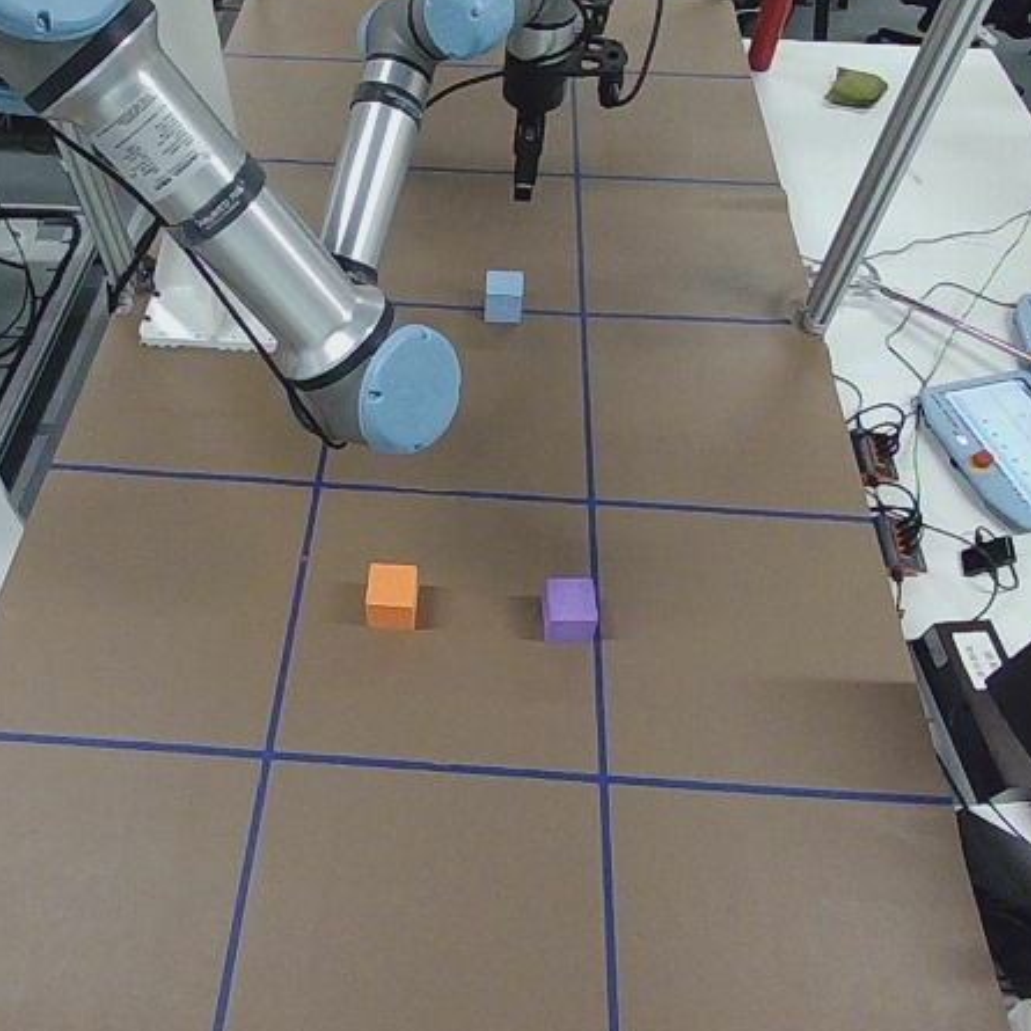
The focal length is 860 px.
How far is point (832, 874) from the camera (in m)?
0.94
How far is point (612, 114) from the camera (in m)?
1.81
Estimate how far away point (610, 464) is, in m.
1.27
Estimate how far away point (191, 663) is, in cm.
108.6
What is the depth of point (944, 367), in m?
1.53
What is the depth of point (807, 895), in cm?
92.9
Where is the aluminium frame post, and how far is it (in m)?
(962, 8), 1.013 m
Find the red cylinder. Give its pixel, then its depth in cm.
(774, 8), 201.4 cm
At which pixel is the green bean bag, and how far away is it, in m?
(858, 89), 2.015 m
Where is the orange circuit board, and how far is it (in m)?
(900, 536), 1.276 m
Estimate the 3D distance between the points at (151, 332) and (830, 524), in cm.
108.9
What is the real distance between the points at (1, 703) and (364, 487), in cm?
54.6
